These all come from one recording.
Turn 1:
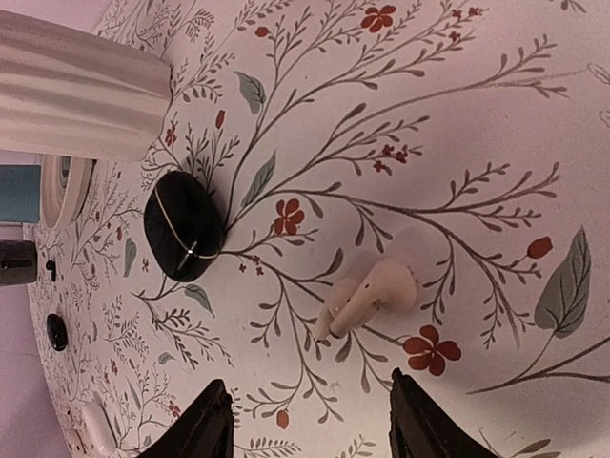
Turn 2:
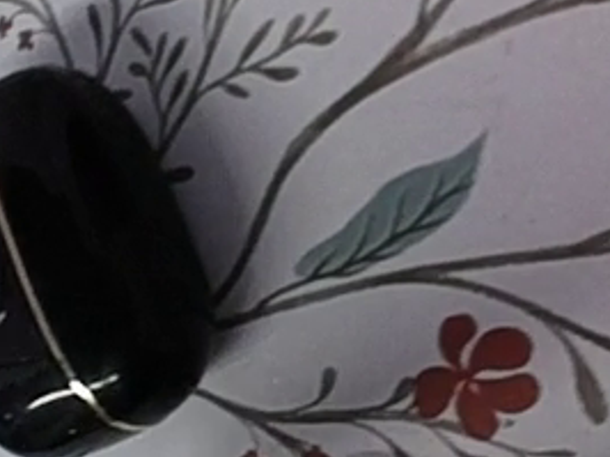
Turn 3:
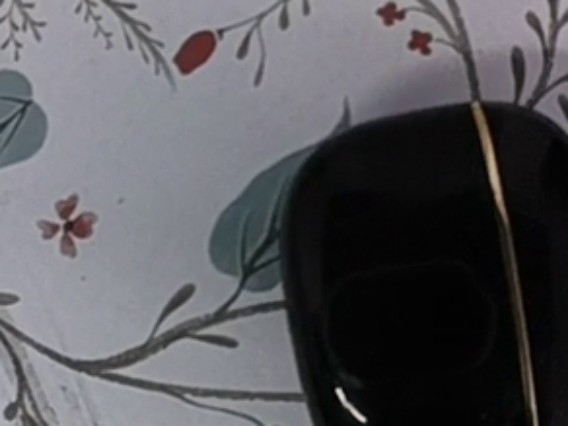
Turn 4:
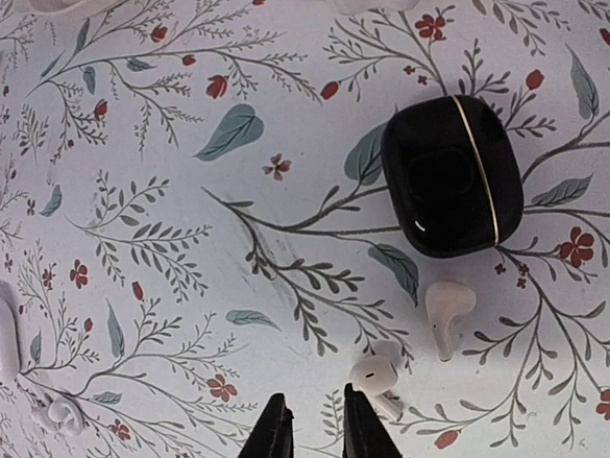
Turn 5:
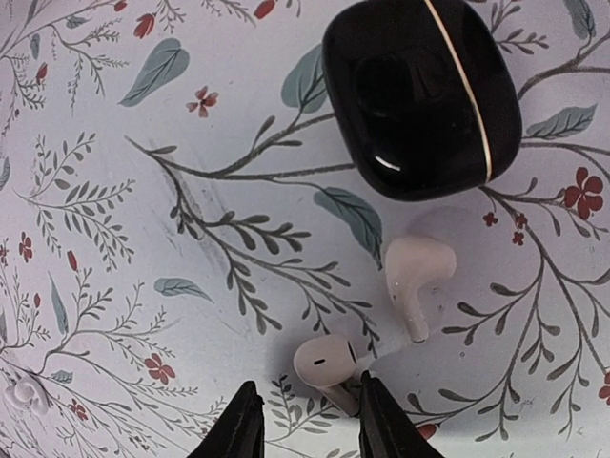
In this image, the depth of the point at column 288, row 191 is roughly 9.4 centimetres.
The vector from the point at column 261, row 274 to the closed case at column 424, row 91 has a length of 6.9 centimetres.
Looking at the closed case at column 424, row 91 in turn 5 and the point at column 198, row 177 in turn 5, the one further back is the point at column 198, row 177 in turn 5.
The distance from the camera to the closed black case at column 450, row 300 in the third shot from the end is 7.7 centimetres.
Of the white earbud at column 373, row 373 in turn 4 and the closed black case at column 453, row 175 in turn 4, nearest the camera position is the closed black case.
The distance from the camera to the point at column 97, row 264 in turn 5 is 11.5 centimetres.
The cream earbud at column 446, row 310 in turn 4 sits 12.3 centimetres from the camera.
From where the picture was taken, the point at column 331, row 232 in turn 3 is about 8.3 centimetres away.
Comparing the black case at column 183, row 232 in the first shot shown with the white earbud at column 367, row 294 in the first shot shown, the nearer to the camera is the white earbud.
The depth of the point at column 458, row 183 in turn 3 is 7.8 centimetres.
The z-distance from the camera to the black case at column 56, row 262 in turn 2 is 9.3 centimetres.
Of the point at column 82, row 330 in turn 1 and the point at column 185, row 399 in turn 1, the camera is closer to the point at column 185, row 399 in turn 1.
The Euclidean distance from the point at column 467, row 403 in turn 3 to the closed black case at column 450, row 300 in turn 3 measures 1.3 centimetres.
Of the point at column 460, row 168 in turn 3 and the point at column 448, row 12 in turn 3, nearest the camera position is the point at column 460, row 168 in turn 3.
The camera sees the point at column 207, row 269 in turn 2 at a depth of 11.0 centimetres.
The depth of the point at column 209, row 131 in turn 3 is 10.9 centimetres.
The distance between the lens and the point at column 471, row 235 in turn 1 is 9.3 centimetres.
